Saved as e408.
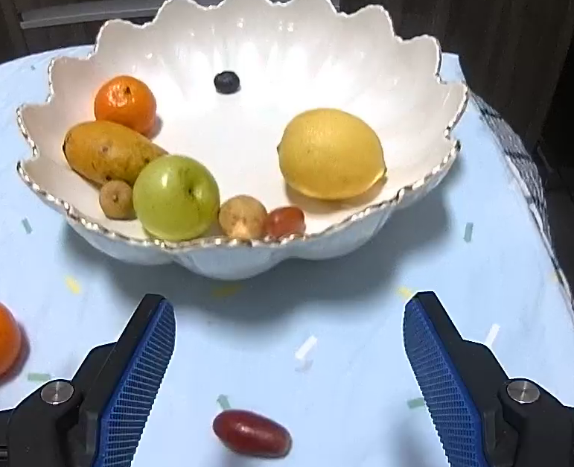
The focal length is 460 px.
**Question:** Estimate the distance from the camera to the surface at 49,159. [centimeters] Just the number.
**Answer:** 25.1

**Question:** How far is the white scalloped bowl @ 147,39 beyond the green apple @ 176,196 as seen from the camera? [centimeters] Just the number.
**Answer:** 11.3

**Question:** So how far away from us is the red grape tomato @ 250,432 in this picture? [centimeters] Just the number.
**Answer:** 18.3

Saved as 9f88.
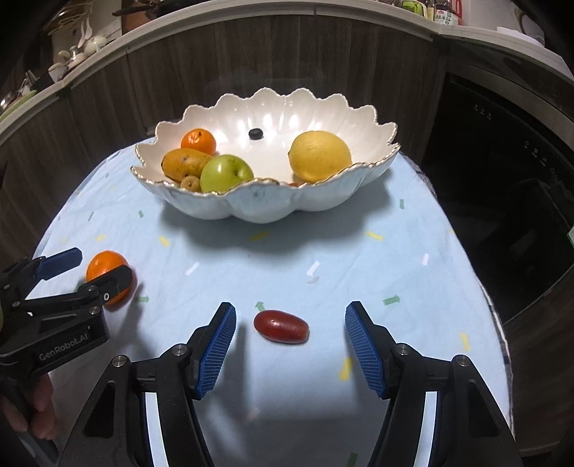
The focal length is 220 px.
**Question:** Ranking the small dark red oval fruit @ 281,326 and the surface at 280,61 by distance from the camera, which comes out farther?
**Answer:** surface at 280,61

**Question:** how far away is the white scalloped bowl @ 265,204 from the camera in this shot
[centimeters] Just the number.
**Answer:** 13.7

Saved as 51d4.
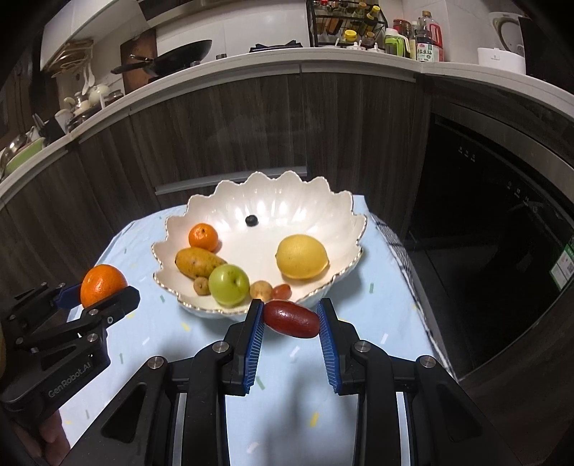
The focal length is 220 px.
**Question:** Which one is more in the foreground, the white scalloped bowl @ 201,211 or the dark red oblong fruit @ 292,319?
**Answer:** dark red oblong fruit

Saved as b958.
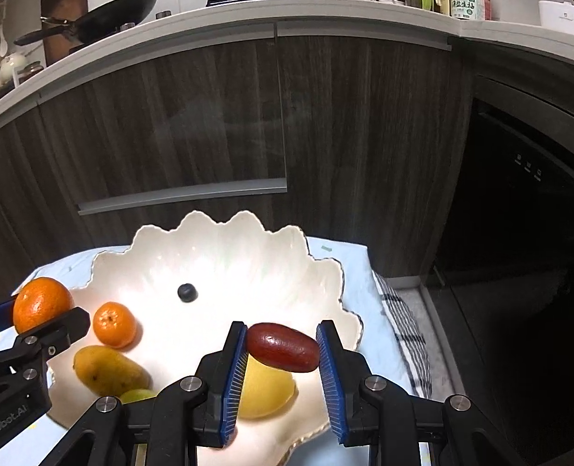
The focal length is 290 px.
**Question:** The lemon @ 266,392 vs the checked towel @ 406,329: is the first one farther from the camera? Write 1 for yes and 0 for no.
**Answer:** 0

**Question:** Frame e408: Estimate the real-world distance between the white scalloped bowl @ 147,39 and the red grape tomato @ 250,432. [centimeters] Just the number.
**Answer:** 30.9

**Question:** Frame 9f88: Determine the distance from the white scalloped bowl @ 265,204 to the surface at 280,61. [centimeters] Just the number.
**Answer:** 58.2

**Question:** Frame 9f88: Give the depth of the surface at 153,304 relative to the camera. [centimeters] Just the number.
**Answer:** 14.5

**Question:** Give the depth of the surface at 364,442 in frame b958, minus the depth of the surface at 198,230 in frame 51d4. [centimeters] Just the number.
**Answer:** -25.0

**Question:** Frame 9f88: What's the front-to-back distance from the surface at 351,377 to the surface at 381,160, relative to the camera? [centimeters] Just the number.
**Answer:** 3.8

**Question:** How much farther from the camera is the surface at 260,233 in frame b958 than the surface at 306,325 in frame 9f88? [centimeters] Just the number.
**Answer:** 17.5

